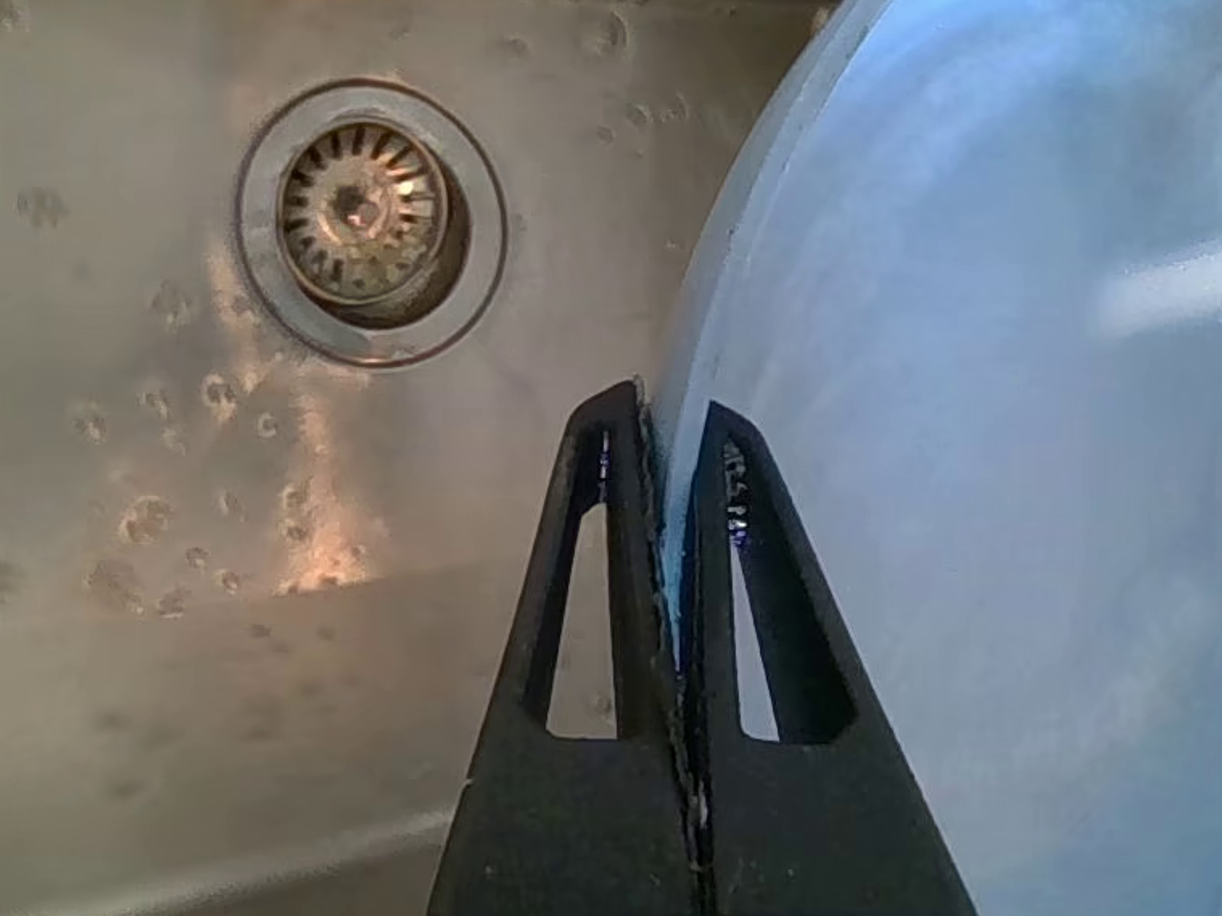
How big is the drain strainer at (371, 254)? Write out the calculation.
Actual size ~ 12.0 cm
Endpoints: (371, 84), (371, 364)
Apparent size = 364 - 84 = 280 px
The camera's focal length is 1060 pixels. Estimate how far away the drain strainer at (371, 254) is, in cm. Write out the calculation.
Depth = focal length * actual size / apparent size = 1060 * 12.0 / 280 = 45.4 cm
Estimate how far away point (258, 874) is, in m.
0.44
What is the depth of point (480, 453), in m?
0.49
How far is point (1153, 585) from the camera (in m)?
0.21
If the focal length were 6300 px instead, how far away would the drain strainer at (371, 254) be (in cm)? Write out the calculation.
Depth = focal length * actual size / apparent size = 6300 * 12.0 / 280 = 270.0 cm
